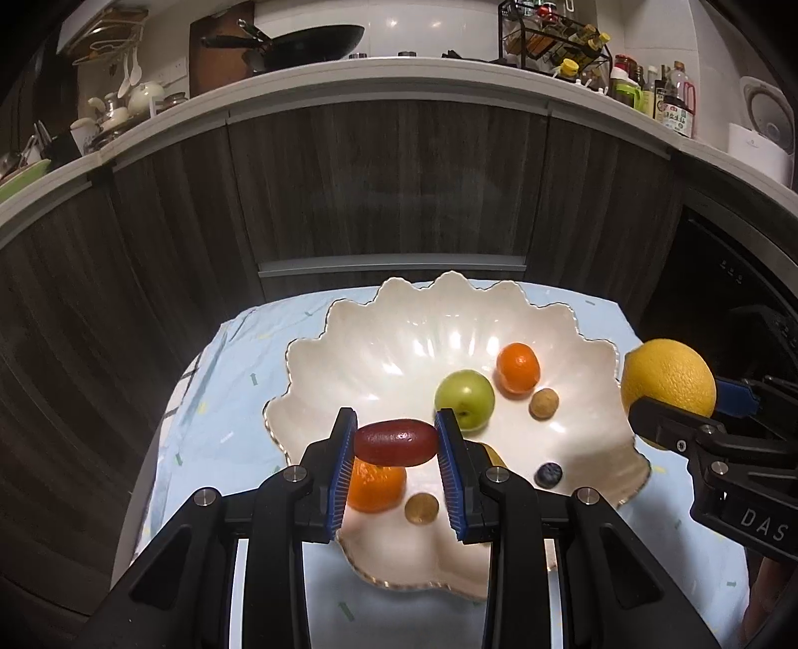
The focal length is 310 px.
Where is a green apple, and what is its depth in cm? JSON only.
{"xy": [464, 400], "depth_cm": 22.1}
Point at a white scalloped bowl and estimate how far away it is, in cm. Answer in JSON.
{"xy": [399, 340], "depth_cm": 29.7}
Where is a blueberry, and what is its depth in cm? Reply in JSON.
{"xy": [549, 475], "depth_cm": 19.7}
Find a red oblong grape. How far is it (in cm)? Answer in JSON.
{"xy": [395, 442], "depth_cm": 10.7}
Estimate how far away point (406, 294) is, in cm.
30.2
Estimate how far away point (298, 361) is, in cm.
23.2
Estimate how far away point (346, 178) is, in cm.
49.6
